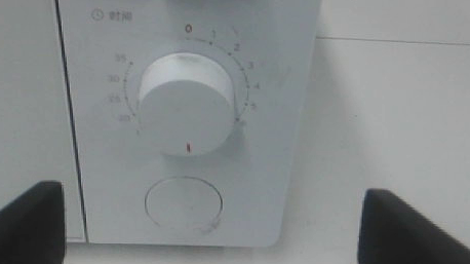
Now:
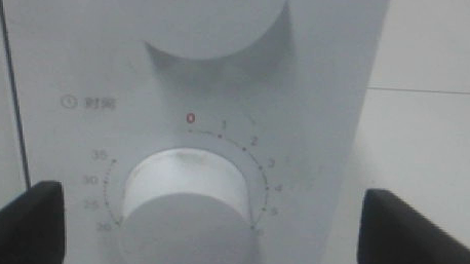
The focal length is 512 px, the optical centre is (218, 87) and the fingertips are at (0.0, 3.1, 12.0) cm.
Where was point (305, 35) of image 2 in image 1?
out of view
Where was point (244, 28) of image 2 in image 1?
out of view
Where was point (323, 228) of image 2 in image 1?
[292, 120]
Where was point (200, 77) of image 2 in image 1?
out of view
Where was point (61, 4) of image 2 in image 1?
out of view
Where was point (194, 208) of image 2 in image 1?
[190, 94]
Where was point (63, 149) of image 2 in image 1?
[93, 54]
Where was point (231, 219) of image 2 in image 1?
[218, 101]
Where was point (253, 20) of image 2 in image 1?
out of view
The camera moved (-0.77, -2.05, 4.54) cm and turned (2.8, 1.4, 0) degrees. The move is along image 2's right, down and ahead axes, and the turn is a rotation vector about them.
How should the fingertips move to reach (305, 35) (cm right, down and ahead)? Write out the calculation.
Same point in image 1: out of view, so can't triangulate
Depth by eye ~ 12.7 cm
Right of the camera = (x - centre x) * depth / focal length = (305 - 218) * 12.7 / 512 = 2.2 cm
Down from the camera = (y - centre y) * depth / focal length = (35 - 87) * 12.7 / 512 = -1.3 cm
From the fingertips = (right, down, depth) - fingertips = (2.2, -1.3, 12.7) - (0.0, 3.1, 12.0) = (2.2, -4.4, 0.7) cm
Would the fingertips close on that exact spot? no
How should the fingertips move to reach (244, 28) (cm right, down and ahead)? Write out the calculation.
Same point in image 1: out of view, so can't triangulate
Depth by eye ~ 10.8 cm
Right of the camera = (x - centre x) * depth / focal length = (244 - 218) * 10.8 / 512 = 0.5 cm
Down from the camera = (y - centre y) * depth / focal length = (28 - 87) * 10.8 / 512 = -1.2 cm
From the fingertips = (right, down, depth) - fingertips = (0.5, -1.2, 10.8) - (0.0, 3.1, 12.0) = (0.5, -4.3, -1.2) cm
Would the fingertips close on that exact spot? no
